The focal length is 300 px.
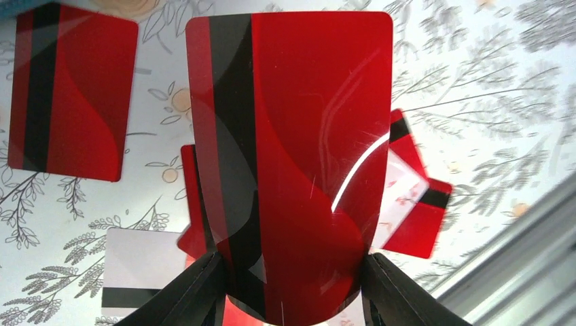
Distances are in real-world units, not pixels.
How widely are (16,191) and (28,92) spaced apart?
0.052 m

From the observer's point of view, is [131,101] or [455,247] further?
[455,247]

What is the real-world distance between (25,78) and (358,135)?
168 mm

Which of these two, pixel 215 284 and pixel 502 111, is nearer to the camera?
pixel 215 284

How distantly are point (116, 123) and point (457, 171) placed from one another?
210 millimetres

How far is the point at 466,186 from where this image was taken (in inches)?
7.84

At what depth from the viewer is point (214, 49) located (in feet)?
0.244

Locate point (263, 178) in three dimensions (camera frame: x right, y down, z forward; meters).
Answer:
(-0.007, 0.005, 0.079)

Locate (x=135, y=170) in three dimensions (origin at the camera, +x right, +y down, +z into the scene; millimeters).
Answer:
(-84, 4, 161)

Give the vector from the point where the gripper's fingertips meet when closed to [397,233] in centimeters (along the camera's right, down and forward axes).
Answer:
(6.9, 1.2, 9.7)

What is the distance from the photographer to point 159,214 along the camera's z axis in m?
0.166

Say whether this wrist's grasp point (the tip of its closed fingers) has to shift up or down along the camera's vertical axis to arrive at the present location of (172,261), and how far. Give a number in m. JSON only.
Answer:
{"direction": "down", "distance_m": 0.024}

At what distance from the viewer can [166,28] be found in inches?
6.02

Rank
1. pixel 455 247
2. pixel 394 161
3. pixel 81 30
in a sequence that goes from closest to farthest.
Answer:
pixel 81 30 < pixel 394 161 < pixel 455 247

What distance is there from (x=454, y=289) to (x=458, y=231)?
44 mm

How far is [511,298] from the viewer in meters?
0.219

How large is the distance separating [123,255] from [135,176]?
0.152 feet

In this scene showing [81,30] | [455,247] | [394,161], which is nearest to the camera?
[81,30]

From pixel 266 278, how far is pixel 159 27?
0.138 meters

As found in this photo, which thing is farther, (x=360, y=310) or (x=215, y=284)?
(x=360, y=310)

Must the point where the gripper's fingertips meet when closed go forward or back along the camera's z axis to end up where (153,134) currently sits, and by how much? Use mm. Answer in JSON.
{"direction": "forward", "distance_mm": 64}

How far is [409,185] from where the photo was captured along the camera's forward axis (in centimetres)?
18.8

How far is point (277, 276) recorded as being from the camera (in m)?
0.086

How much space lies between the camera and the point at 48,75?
0.481ft

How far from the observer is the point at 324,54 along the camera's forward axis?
7.3 cm

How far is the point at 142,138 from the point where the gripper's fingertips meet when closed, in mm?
114

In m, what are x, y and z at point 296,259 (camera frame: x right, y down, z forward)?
(0.002, 0.028, 0.084)
